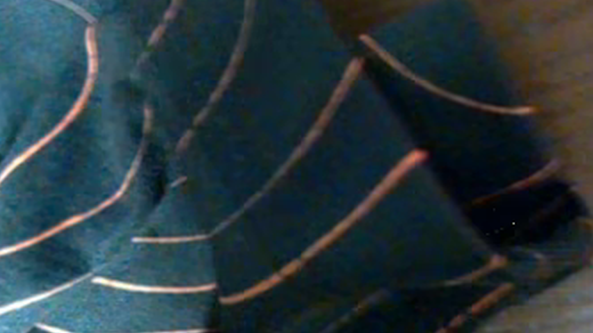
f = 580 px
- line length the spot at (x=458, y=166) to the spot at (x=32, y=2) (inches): 2.9
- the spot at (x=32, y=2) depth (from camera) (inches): 3.7
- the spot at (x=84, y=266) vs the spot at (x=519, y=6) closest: spot at (x=519, y=6)
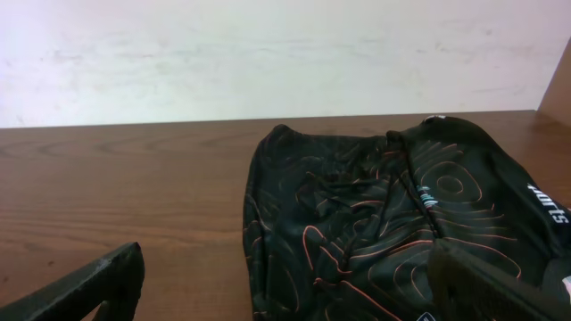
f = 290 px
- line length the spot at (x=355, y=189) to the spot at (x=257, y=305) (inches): 7.6
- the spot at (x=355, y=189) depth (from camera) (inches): 14.8
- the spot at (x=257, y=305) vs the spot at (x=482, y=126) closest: spot at (x=257, y=305)
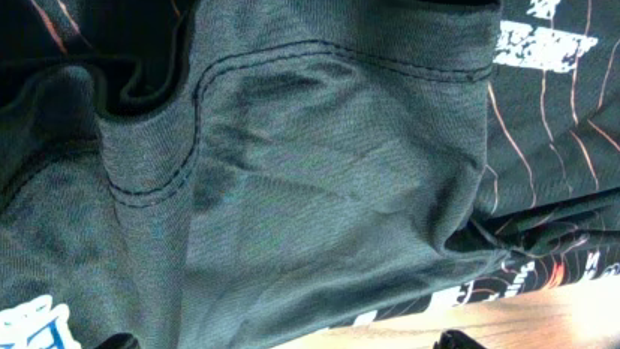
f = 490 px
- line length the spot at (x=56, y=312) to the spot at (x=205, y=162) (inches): 1.9
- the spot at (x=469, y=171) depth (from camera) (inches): 5.2
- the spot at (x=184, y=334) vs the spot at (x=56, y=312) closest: spot at (x=56, y=312)
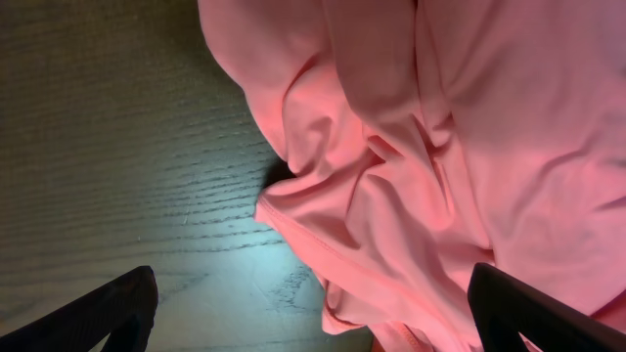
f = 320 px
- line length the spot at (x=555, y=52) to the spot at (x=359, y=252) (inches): 4.7
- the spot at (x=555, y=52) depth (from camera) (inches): 5.0
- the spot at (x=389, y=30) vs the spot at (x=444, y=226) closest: spot at (x=389, y=30)
